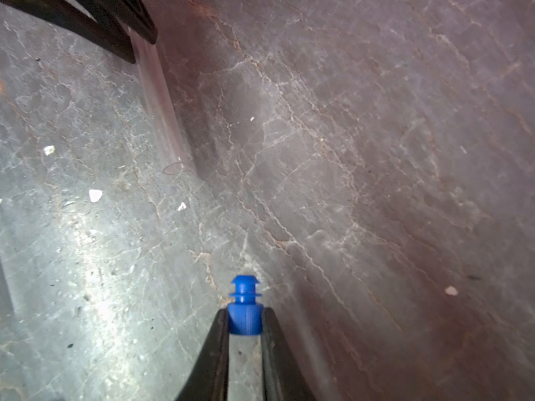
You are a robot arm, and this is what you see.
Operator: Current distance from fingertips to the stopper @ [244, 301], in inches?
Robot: 0.5in
